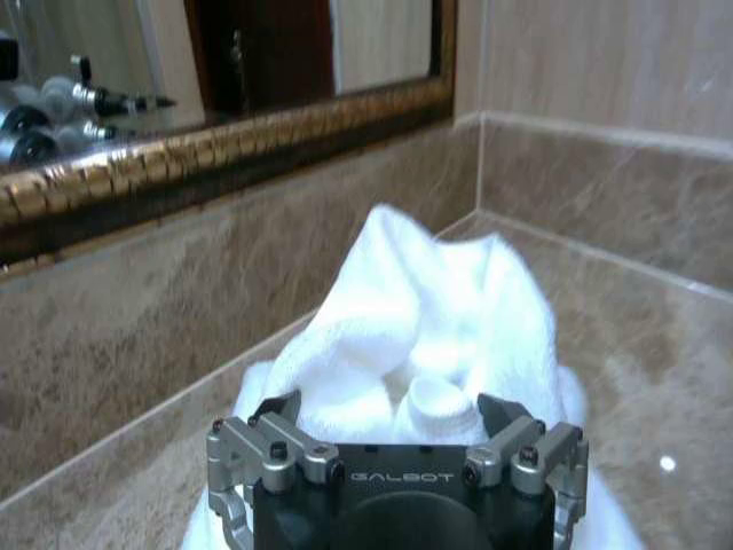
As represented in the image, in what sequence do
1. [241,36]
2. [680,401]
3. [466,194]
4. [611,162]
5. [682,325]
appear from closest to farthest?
[680,401], [682,325], [611,162], [466,194], [241,36]

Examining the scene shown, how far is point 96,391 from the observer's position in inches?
11.63

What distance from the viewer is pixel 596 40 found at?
45.2 centimetres

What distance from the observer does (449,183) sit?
54.7cm

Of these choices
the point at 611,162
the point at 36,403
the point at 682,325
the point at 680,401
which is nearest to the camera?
the point at 36,403

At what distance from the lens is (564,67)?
1.587ft

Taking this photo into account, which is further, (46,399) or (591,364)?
(591,364)

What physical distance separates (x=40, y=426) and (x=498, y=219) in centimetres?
56.5

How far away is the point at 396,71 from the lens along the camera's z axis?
25.81 inches

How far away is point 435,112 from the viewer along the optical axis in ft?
1.610

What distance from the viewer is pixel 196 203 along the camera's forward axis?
317 mm

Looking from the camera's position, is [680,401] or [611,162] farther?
[611,162]

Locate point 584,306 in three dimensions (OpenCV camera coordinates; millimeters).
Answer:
(240, 24, 419)

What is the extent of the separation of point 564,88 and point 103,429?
579 millimetres

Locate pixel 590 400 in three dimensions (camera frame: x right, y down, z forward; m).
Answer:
(0.189, 0.079, 0.321)

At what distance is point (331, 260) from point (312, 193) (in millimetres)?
65

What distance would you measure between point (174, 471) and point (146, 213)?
15.2cm

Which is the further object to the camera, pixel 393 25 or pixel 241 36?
pixel 241 36

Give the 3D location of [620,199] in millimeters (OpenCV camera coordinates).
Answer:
(310, -73, 463)

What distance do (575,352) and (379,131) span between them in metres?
0.272

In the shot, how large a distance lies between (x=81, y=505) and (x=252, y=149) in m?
0.242

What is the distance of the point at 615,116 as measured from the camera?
0.454 meters

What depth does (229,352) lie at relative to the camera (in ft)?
1.196
